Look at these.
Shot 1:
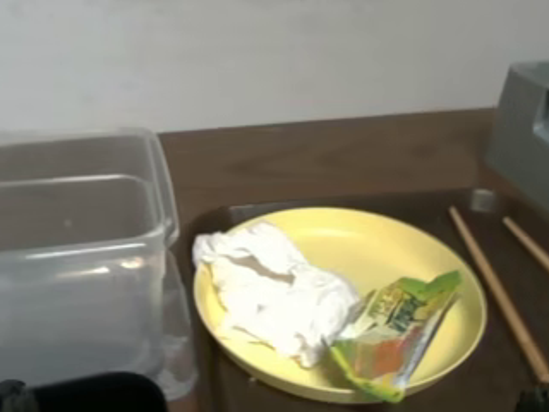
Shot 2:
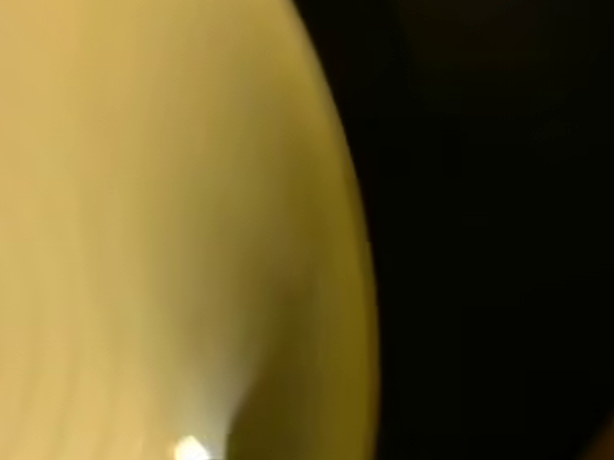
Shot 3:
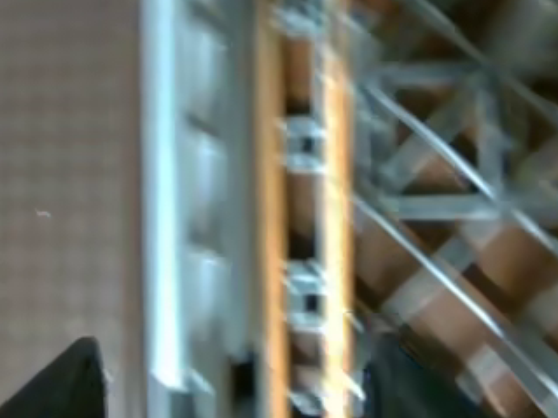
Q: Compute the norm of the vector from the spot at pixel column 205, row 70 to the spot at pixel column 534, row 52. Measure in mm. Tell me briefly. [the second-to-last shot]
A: It comes to 48 mm.
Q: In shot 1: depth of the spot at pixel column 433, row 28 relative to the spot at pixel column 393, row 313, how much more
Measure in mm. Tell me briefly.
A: The spot at pixel column 433, row 28 is farther by 307 mm.
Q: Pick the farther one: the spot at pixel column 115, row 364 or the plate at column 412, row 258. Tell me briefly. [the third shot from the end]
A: The plate at column 412, row 258 sits farther back.
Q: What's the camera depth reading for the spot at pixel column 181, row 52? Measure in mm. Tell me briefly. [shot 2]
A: Roughly 101 mm from the viewpoint.
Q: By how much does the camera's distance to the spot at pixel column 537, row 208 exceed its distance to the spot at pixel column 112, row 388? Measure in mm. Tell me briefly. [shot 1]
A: Close to 241 mm.
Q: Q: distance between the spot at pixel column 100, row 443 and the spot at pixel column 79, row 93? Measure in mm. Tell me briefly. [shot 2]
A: Just about 58 mm.
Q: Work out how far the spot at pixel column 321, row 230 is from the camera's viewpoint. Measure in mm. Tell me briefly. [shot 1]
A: It's roughly 432 mm from the lens.
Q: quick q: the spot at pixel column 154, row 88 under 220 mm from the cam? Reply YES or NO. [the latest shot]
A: YES.
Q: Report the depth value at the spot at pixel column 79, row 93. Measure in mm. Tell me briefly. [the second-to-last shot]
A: Roughly 106 mm.
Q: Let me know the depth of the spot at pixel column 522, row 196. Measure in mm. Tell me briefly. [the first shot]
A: I'd say 519 mm.
